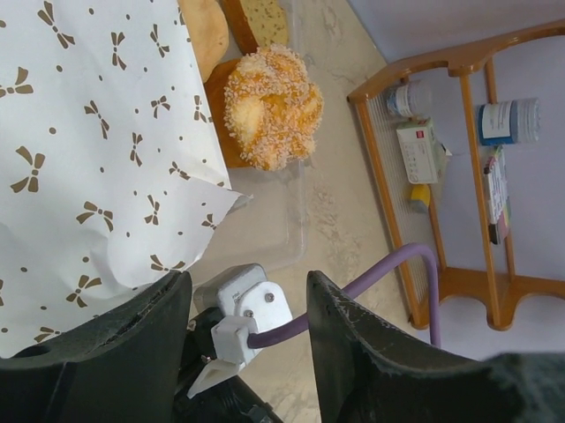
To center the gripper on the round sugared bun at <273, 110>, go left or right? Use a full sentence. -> To grasp the round sugared bun at <273, 110>, the jaws have to slide right.
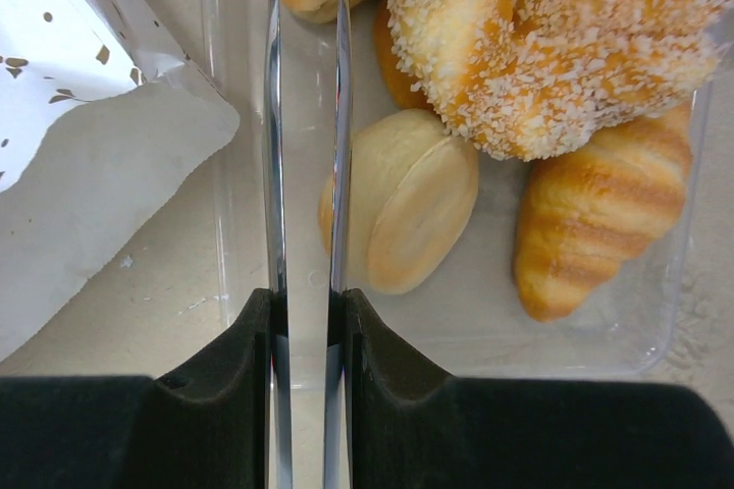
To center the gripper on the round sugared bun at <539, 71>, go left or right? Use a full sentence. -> To grasp the round sugared bun at <539, 71>, the jaws have to slide right.
